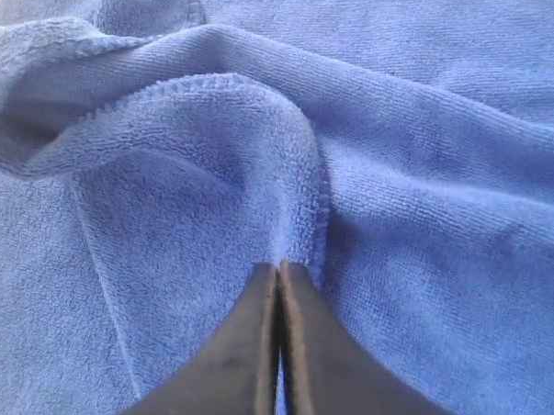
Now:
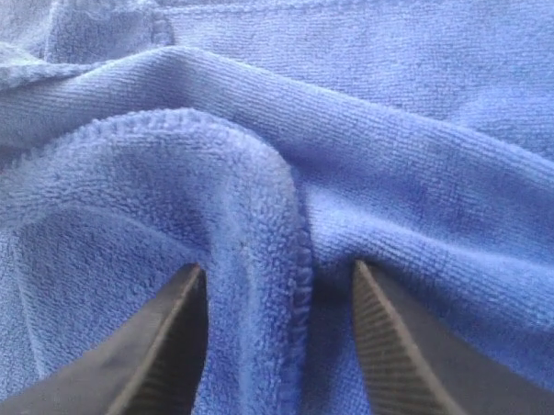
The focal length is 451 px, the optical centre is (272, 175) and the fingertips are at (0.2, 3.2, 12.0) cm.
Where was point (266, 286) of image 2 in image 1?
[296, 207]
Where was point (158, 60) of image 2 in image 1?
[202, 35]
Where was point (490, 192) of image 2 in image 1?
[460, 137]
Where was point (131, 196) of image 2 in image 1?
[188, 141]
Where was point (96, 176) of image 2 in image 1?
[161, 125]
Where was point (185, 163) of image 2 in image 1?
[229, 116]
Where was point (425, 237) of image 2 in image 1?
[412, 175]
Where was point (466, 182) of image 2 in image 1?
[443, 130]
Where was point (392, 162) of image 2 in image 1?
[388, 115]
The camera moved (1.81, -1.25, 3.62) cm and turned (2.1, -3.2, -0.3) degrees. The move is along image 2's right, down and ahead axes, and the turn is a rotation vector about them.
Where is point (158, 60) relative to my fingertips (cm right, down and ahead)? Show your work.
Same point in image 1: (202, 35)
Lens distortion: small
With the camera's turn undone = (202, 35) rotated by (-2.1, 3.2, 0.3) degrees = (229, 54)
Disparity in x = 229 - 158 = 71 px
Pixels from centre = 229 - 272 = -43 px
Depth = (focal length · move right - pixels from centre · move ahead) / disparity = (451 · 1.81 - (-43) · 3.62) / 71 = (816.31 - (-155.66)) / 71 = 971.97 / 71 = 13.7 cm
Right of the camera = (x - centre x) · depth / focal length = (158 - 272) · 13.7 / 451 = -3.5 cm
Down from the camera = (y - centre y) · depth / focal length = (60 - 175) · 13.7 / 451 = -3.5 cm
From the fingertips = (right, down, depth) - fingertips = (-3.5, -3.5, 13.7) - (0.2, 3.2, 12.0) = (-3.7, -6.7, 1.7) cm
Between the fingers? no
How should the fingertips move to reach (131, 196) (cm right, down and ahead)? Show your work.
Same point in image 1: (188, 141)
Lens distortion: small
With the camera's turn undone = (188, 141) rotated by (-2.1, 3.2, 0.3) degrees = (214, 157)
Disparity in x = 214 - 131 = 83 px
Pixels from centre = 214 - 272 = -58 px
Depth = (focal length · move right - pixels from centre · move ahead) / disparity = (451 · 1.81 - (-58) · 3.62) / 83 = (816.31 - (-209.96)) / 83 = 1026.27 / 83 = 12.4 cm
Right of the camera = (x - centre x) · depth / focal length = (131 - 272) · 12.4 / 451 = -3.9 cm
Down from the camera = (y - centre y) · depth / focal length = (196 - 175) · 12.4 / 451 = 0.6 cm
From the fingertips = (right, down, depth) - fingertips = (-3.9, 0.6, 12.4) - (0.2, 3.2, 12.0) = (-4.1, -2.6, 0.4) cm
Between the fingers? no
